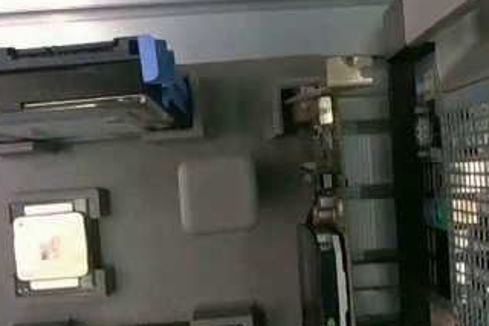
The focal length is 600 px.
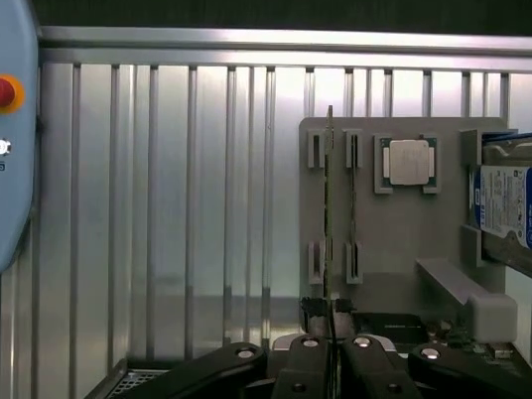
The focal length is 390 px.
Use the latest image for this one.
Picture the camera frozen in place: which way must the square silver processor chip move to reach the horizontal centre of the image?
Left

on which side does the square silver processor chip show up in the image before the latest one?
Left

